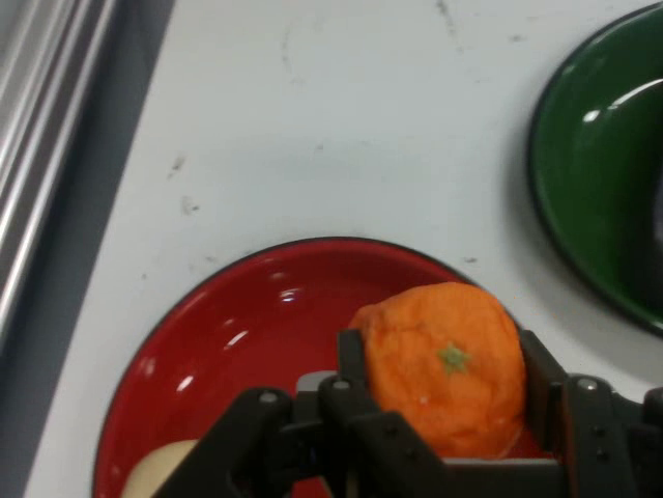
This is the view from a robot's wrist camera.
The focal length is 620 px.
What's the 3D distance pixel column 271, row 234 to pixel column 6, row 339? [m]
About 0.215 m.

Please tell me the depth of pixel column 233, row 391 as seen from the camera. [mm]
About 360 mm.

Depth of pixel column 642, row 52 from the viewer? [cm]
About 37.3 cm.

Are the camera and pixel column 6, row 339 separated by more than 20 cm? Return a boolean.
True

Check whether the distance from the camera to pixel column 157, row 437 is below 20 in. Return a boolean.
True

